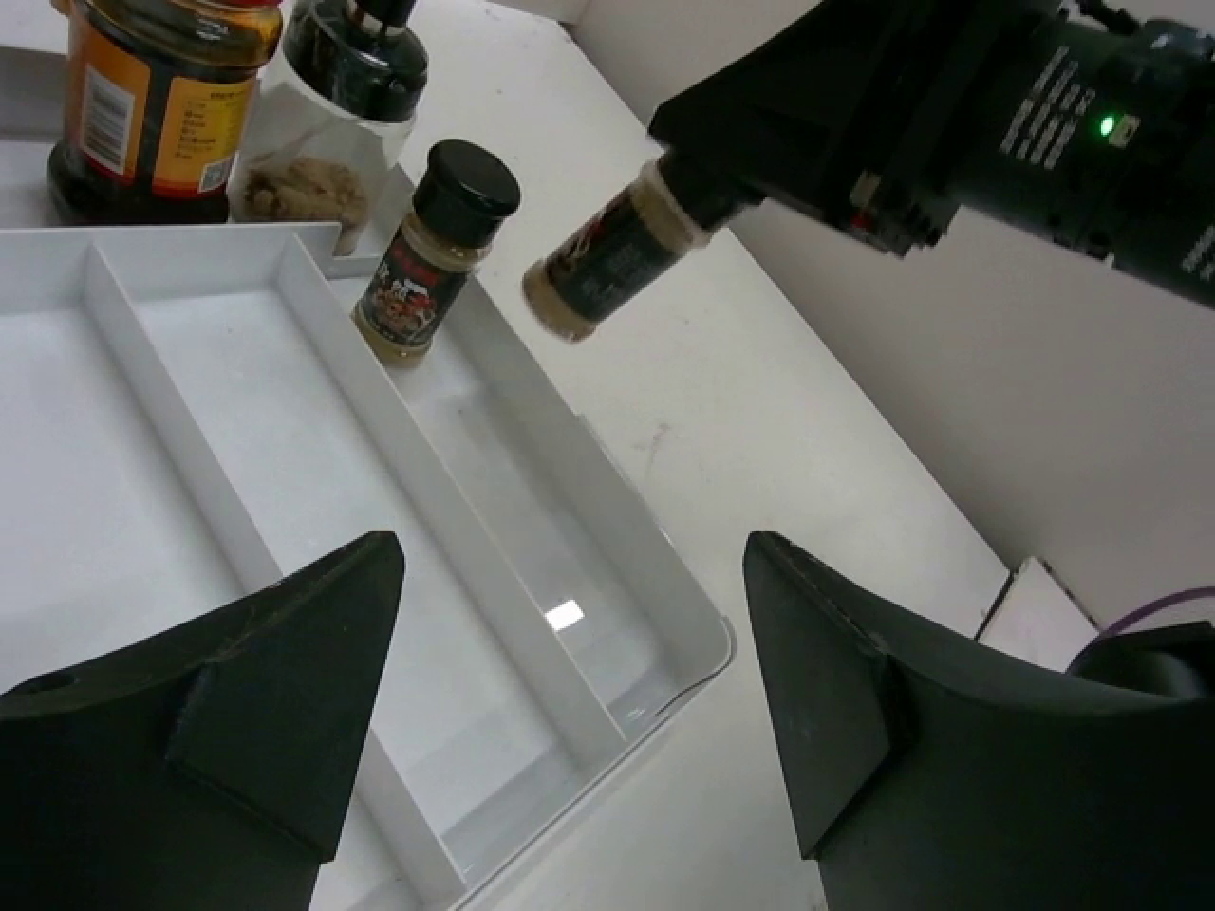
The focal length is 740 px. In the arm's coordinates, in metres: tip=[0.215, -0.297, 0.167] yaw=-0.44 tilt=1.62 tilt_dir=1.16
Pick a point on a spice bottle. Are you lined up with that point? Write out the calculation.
Spice bottle: at (608, 253)
Spot straight below the gripper: (331, 780)
Offset right in the picture ≈ 0.029 m
Offset up in the picture ≈ 0.172 m
Picture right, in the arm's axes = (cos(yaw), sin(yaw)) = (cos(-0.44), sin(-0.44)) = (0.905, -0.426)
Picture up, in the arm's axes = (-sin(yaw), cos(yaw)) = (0.426, 0.905)
Move = offset right × picture right + offset up × picture up = 0.029 × (0.905, -0.426) + 0.172 × (0.426, 0.905) = (0.100, 0.143) m
New position = tip + move = (0.215, -0.297) + (0.100, 0.143) = (0.315, -0.154) m
Length of the move = √(0.100² + 0.143²) = 0.174 m
Lined up (within 0.02 m)? 0.174 ≥ 0.02, so no
